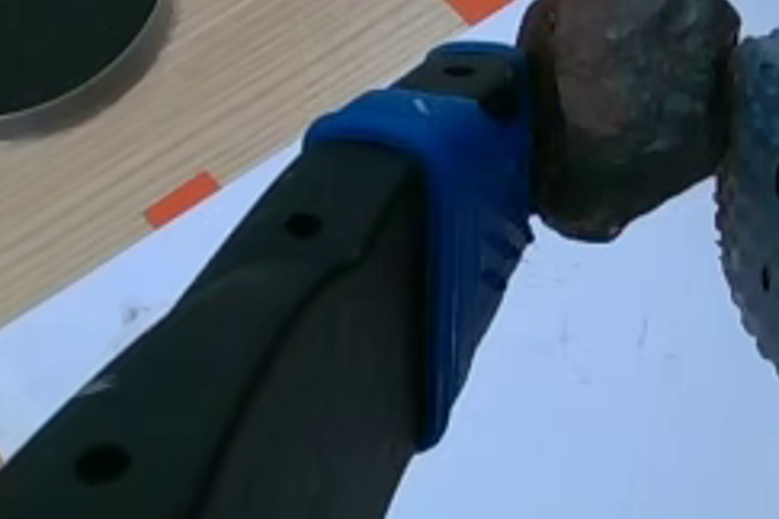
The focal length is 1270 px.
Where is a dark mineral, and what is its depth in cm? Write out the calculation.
Position in the image: (626, 36)
Opposite edges: (533, 70), (729, 70)
Apparent size = 729 - 533 = 196 px
Actual size ~ 2.1 cm
Depth = focal length * actual size / apparent size = 1270 * 2.1 / 196 = 13.6 cm
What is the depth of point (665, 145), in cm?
13.2
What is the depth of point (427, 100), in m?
0.120
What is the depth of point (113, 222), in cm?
32.2
